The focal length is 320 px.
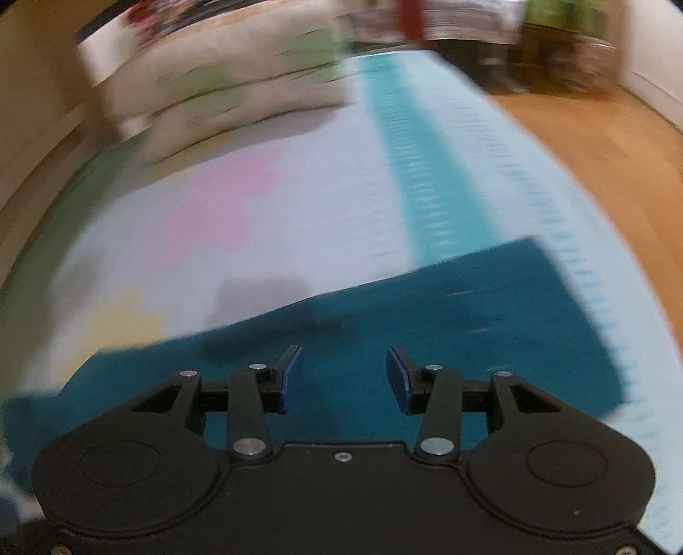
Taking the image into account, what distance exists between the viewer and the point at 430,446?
57 millimetres

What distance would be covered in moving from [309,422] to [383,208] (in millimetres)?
240

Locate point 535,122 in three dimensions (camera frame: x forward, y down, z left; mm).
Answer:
(1040, -689, -795)

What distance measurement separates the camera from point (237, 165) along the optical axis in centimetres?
50.2

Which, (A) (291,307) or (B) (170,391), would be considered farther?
(A) (291,307)

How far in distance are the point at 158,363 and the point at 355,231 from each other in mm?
265

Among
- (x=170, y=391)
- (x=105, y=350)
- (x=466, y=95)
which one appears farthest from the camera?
(x=466, y=95)

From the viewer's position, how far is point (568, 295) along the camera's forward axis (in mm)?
240

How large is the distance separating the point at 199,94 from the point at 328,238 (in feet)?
1.678

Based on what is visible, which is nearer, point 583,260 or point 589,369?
point 589,369

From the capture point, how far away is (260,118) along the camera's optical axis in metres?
0.603

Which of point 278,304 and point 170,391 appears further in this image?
point 278,304

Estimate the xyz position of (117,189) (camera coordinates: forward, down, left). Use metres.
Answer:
(0.636, -0.248, 0.581)

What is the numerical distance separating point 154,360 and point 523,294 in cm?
38.3

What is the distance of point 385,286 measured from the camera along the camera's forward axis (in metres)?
0.295

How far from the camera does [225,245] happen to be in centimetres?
38.4

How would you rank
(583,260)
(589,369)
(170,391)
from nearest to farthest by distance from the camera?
(170,391)
(589,369)
(583,260)

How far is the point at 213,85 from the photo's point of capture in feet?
1.750

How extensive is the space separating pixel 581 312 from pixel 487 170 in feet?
0.707

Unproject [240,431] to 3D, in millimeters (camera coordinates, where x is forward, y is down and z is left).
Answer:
(62, 31, 23)

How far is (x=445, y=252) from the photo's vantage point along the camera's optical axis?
0.301 meters

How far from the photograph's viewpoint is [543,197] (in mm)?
312

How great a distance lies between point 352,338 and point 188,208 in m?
0.364
